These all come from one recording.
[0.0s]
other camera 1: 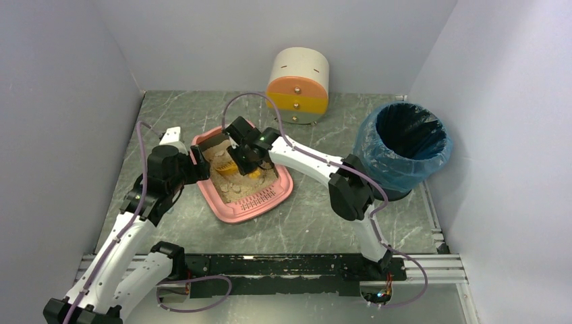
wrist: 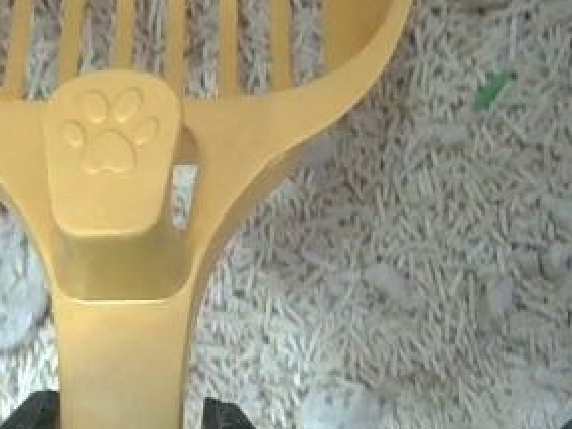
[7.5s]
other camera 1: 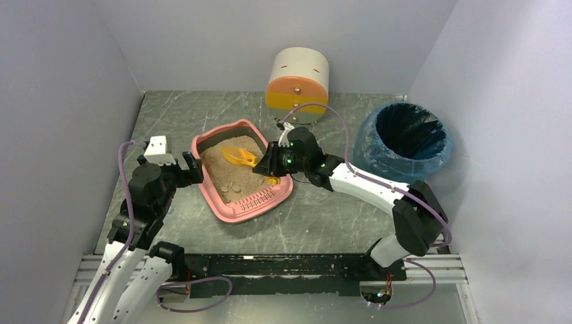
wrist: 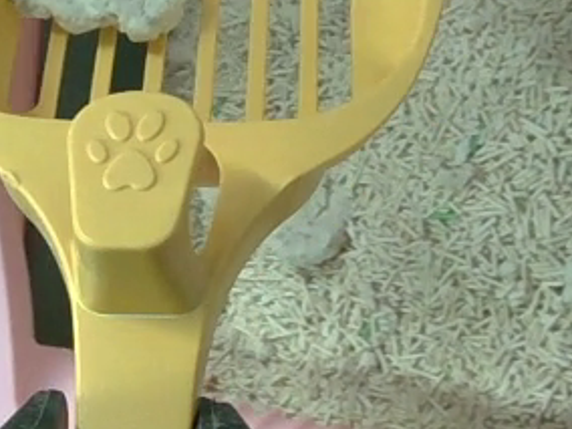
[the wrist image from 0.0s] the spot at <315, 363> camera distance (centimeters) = 22.1
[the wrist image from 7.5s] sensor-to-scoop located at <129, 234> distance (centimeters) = 12.1
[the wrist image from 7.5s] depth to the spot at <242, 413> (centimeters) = 31.2
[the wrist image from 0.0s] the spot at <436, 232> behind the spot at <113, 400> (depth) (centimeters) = 8.9
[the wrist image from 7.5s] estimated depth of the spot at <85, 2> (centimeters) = 18.6
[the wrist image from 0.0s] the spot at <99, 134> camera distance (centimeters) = 12.4
